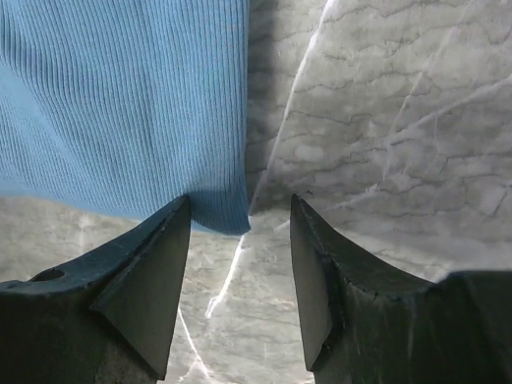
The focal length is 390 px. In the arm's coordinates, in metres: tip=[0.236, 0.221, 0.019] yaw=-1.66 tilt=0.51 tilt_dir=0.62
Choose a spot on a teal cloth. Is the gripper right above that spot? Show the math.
Teal cloth: pixel (88, 43)
Going straight down, the gripper lands at: (238, 207)
Error right in the image ≈ -0.047 m
Error up in the image ≈ 0.061 m
Image right, in the arm's axes = (cos(yaw), sin(yaw)) = (cos(-1.66), sin(-1.66)) = (-0.089, -0.996)
Image up, in the arm's axes = (-sin(yaw), cos(yaw)) = (0.996, -0.089)
Move = error right × image right + error up × image up = -0.047 × (-0.089, -0.996) + 0.061 × (0.996, -0.089) = (0.065, 0.041) m
Goal = tip + move = (0.236, 0.221) + (0.065, 0.041) = (0.301, 0.262) m
Distance to move = √(0.065² + 0.041²) = 0.077 m
Lined up (within 0.02 m)? 0.077 ≥ 0.02, so no
